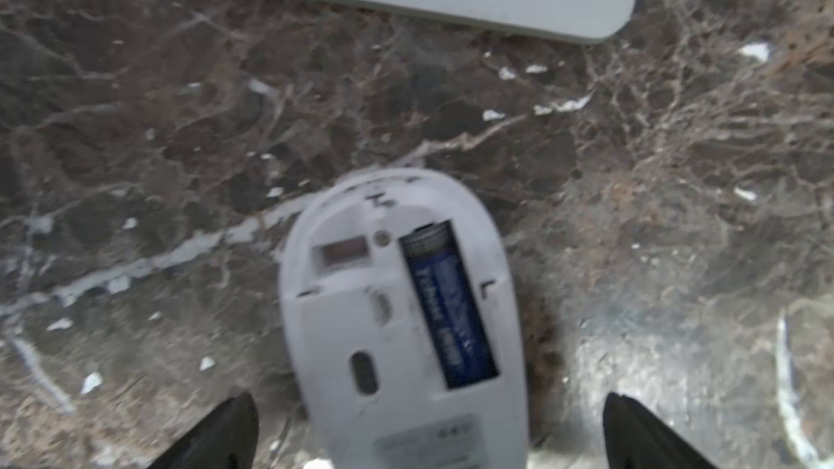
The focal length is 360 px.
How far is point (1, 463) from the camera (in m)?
0.134
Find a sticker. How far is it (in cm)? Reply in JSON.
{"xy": [434, 458], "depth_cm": 9.3}
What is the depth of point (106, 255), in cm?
12.9
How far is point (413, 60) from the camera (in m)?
0.118
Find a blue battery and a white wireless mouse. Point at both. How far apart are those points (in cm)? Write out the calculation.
Blue battery: at (427, 246), depth ≈ 9.1 cm
White wireless mouse: at (395, 277), depth ≈ 9.0 cm
Gap in the image plane ≈ 1.1 cm
Depth gap = 9.1 − 9.0 = 0.1 cm
Distance = √(gap in the image plane² + depth gap²) = √(1.1² + 0.1²) = 1.1 cm
